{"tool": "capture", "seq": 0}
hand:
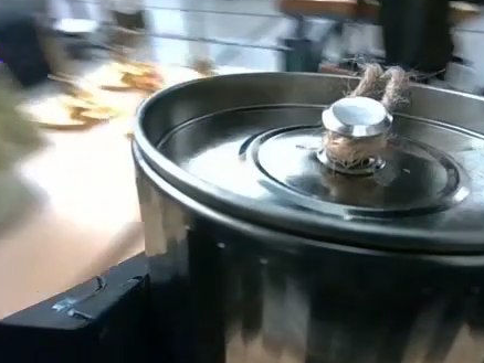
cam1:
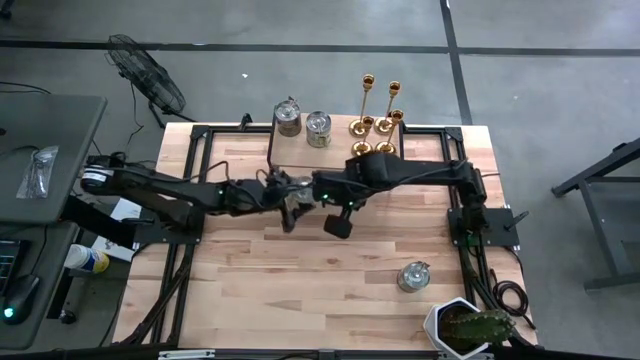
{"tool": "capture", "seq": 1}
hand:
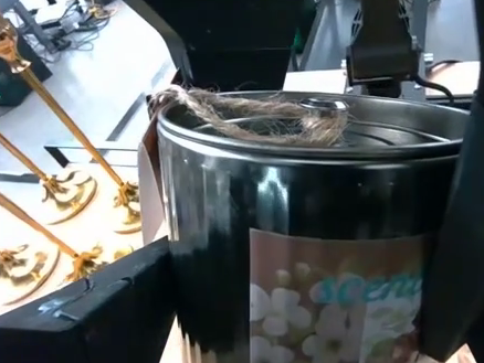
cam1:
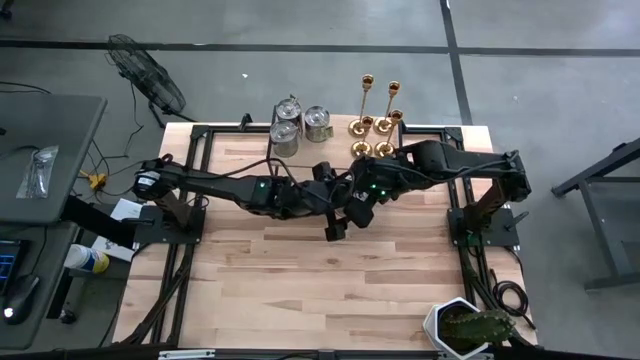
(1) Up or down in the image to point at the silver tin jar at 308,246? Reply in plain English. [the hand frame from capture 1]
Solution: Up in the wrist-cam view.
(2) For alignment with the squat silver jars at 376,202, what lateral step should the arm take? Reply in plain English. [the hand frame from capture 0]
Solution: About 0.8 cm to the right.
